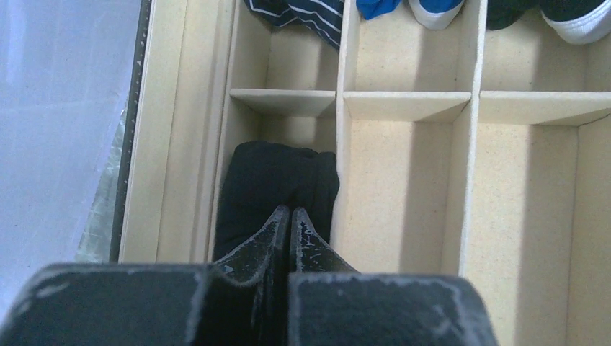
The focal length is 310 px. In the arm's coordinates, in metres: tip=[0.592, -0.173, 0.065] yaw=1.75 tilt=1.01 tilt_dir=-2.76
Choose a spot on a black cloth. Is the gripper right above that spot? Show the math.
Black cloth: pixel (279, 174)
Where the gripper would land: (314, 210)
Gap right in the picture ≈ -0.004 m
Gap up in the picture ≈ 0.017 m
Picture right, in the arm's axes = (cos(yaw), sin(yaw)) = (cos(1.75), sin(1.75)) = (-0.178, 0.984)
Picture up, in the arm's axes = (-sin(yaw), cos(yaw)) = (-0.984, -0.178)
Move = gap right × picture right + gap up × picture up = -0.004 × (-0.178, 0.984) + 0.017 × (-0.984, -0.178) = (-0.016, -0.007) m
Goal = tip + move = (0.592, -0.173) + (-0.016, -0.007) = (0.576, -0.180) m
Length of the move = √((-0.016)² + (-0.007)²) = 0.017 m
Lined up (within 0.02 m)? 0.017 < 0.02, so yes
